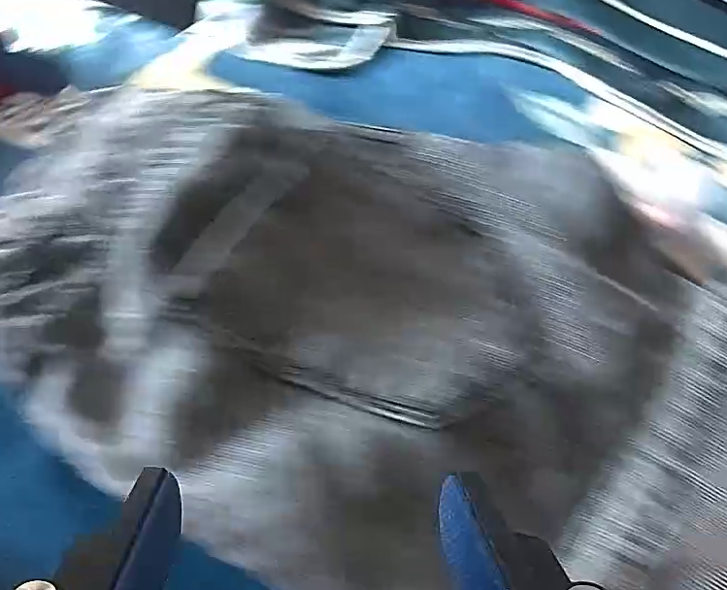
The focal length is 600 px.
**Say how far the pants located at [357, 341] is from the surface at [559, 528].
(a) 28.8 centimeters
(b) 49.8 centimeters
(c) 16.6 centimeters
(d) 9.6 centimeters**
d

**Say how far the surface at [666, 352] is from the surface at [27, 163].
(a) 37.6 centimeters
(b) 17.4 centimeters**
a

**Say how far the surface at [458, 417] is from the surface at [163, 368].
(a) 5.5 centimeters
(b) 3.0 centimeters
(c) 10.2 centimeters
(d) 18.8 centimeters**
c

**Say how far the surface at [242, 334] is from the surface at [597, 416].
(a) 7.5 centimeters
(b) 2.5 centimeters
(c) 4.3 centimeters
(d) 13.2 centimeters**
d

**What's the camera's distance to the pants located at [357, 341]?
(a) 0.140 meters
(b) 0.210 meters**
b

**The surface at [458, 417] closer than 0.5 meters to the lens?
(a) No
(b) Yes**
b

